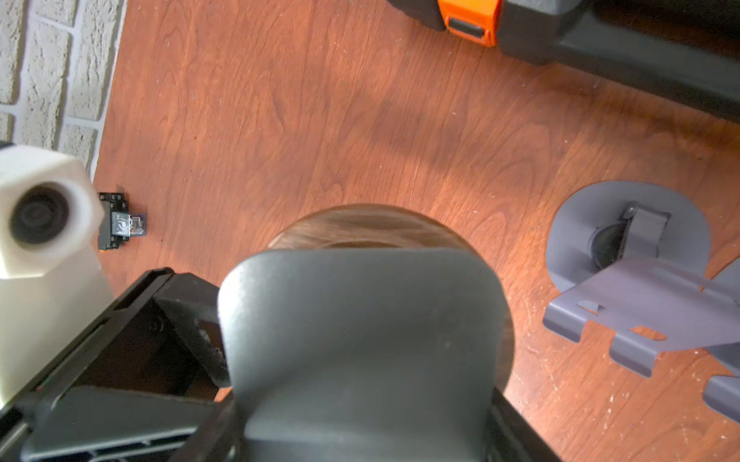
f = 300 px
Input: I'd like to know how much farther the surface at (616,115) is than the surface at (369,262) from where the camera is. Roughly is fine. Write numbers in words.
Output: one hundred twenty-eight millimetres
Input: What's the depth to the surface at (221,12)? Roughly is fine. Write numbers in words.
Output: three hundred eleven millimetres
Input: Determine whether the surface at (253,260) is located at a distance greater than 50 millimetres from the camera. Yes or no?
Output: yes
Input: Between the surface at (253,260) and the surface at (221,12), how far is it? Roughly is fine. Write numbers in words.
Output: three hundred fifty millimetres
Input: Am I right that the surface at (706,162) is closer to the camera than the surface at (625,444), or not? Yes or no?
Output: yes
